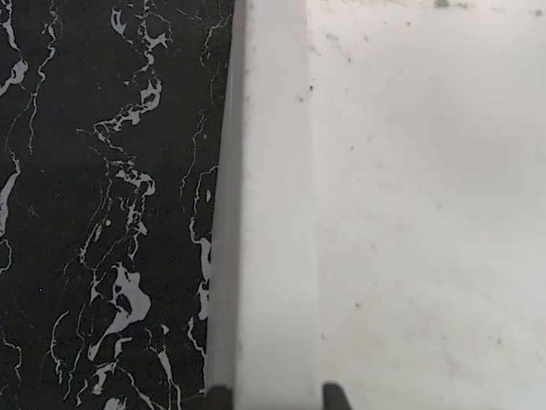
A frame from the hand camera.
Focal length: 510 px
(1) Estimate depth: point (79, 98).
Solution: 38.8 cm
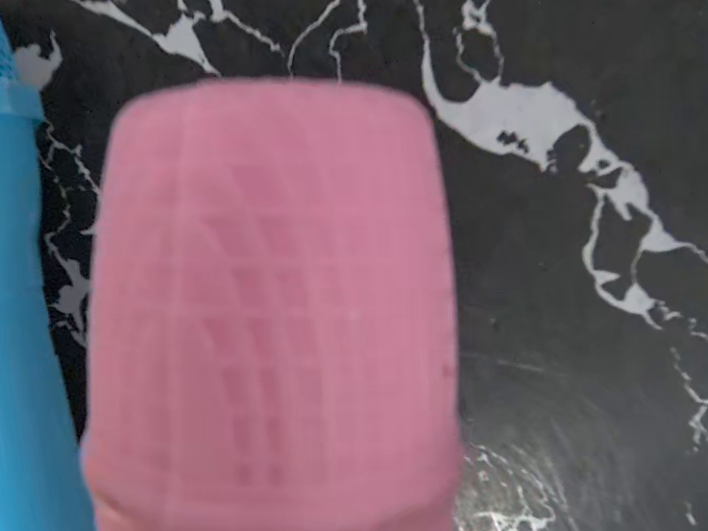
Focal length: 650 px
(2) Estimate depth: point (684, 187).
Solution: 14.0 cm
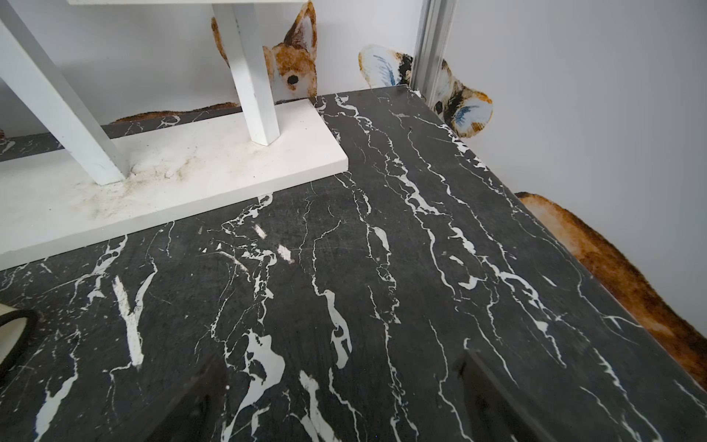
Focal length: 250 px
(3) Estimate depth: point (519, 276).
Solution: 19.7 cm
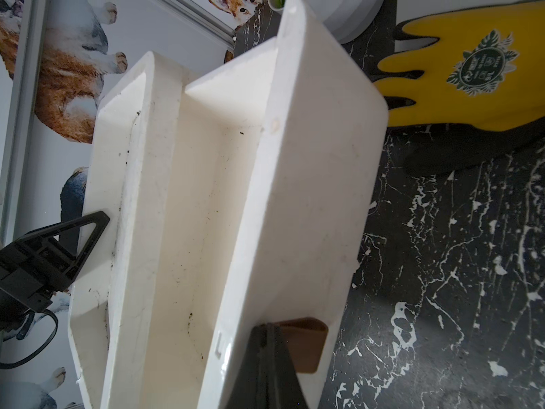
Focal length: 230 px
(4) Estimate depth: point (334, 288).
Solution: 11.4 cm
